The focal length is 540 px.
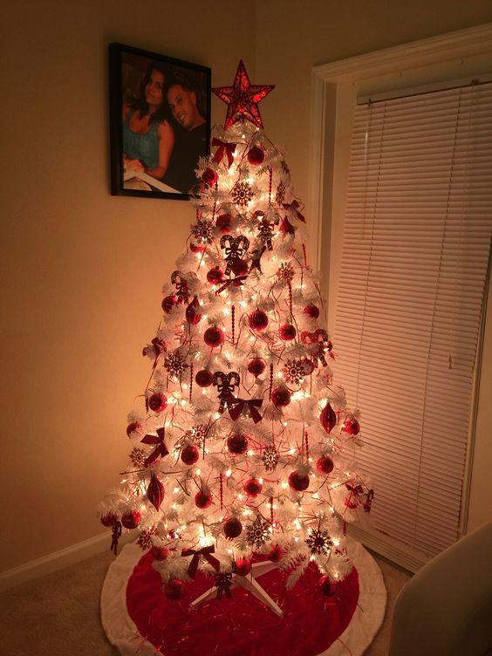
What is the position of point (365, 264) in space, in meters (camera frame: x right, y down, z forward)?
(0.57, -0.30, 2.58)

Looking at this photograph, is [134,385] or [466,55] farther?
[134,385]

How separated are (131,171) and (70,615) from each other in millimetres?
1909

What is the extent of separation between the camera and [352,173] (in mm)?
2600

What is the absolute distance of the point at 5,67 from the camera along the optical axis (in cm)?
206

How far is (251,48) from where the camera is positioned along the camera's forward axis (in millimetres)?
2854

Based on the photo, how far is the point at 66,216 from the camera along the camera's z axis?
7.59 feet

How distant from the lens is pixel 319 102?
262 centimetres

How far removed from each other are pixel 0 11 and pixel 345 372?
212 cm

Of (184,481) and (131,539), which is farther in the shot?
(131,539)

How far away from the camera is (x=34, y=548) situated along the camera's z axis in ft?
8.00

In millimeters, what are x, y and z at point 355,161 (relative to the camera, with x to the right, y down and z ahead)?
(525, -797, 2586)

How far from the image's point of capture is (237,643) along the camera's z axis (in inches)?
80.2

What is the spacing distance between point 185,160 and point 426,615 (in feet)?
6.92

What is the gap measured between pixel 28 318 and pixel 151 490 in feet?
2.94

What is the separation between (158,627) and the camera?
211 cm

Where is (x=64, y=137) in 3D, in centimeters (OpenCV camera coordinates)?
(-76, -80, 226)

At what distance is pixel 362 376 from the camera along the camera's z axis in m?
2.64

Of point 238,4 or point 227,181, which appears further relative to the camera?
point 238,4

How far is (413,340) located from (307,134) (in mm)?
1148

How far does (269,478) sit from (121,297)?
3.60 ft
